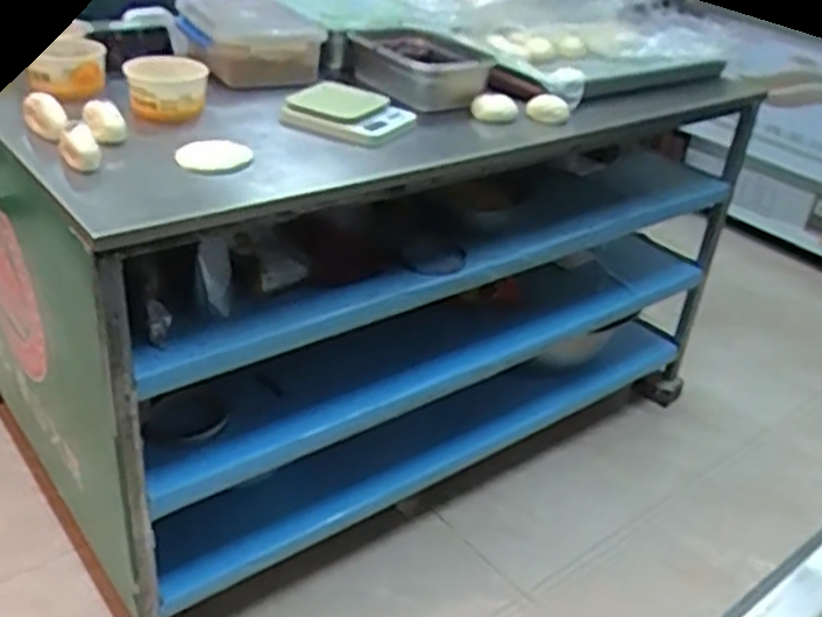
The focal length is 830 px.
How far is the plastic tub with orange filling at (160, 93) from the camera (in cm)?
148.2
